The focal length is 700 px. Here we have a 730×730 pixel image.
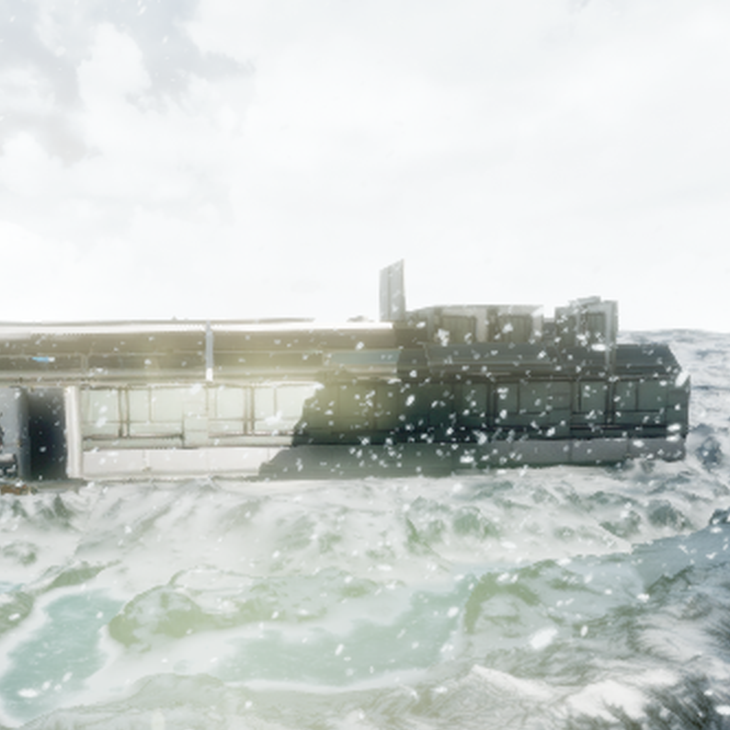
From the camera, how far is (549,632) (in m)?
11.7

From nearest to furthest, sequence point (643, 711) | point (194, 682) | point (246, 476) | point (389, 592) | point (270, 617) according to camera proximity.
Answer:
1. point (643, 711)
2. point (194, 682)
3. point (270, 617)
4. point (389, 592)
5. point (246, 476)

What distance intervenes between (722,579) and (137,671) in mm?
9291

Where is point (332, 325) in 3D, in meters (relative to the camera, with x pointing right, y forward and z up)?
(-1.24, 23.72, 1.20)

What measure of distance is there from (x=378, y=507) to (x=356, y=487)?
48.6 inches

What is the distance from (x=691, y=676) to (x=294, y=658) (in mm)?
5765

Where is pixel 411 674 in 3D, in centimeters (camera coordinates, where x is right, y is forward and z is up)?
(65, 1020, -461)

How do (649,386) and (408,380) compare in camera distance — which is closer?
(408,380)

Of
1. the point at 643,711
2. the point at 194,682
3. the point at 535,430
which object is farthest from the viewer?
the point at 535,430

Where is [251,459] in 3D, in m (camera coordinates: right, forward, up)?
(-3.40, 20.07, -2.81)

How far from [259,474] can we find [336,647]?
937cm

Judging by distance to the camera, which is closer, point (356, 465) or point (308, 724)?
point (308, 724)

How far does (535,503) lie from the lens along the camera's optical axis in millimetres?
18112

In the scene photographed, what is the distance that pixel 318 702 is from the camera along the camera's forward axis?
8.43 meters

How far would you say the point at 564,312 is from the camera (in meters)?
25.5

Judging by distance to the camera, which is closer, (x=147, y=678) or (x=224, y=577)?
(x=147, y=678)

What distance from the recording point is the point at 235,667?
33.7 feet

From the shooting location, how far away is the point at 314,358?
27370mm

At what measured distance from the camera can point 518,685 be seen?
22.4ft

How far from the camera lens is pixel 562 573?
1435cm

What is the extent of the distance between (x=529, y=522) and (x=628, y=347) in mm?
8726

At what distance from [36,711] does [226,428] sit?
11.7m

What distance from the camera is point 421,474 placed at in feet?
69.5
